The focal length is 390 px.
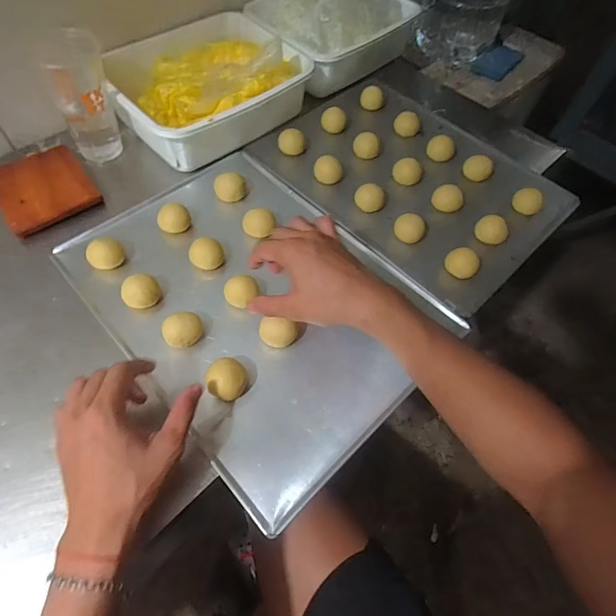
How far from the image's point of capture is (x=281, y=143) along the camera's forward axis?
0.639 meters

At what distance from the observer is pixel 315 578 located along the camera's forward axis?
0.539 meters

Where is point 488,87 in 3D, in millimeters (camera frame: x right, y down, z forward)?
(421, -514, 916)

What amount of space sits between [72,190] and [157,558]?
83.7 cm

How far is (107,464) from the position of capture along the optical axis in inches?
12.15

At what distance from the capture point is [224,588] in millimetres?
912

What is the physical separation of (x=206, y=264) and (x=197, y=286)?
0.031m

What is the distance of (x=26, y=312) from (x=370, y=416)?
428 millimetres

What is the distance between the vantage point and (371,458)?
117.7 centimetres

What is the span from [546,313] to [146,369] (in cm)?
141.1

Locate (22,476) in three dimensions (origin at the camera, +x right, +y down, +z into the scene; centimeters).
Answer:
(-27.5, 16.2, 37.9)

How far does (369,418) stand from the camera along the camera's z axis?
0.414m

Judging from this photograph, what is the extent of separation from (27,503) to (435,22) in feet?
3.909

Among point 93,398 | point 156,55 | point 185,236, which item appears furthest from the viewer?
point 156,55

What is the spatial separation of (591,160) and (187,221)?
46.40 inches

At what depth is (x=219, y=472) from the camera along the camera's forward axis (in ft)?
1.269

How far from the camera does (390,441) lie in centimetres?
118.7

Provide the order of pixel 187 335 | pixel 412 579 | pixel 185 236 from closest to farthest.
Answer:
pixel 187 335 < pixel 185 236 < pixel 412 579

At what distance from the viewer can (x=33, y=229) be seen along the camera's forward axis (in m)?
0.530

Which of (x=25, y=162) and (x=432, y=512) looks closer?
(x=25, y=162)

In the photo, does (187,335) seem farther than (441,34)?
No

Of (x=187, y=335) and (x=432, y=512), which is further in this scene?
(x=432, y=512)

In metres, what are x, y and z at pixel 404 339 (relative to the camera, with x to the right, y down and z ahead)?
(0.090, 0.030, 0.364)
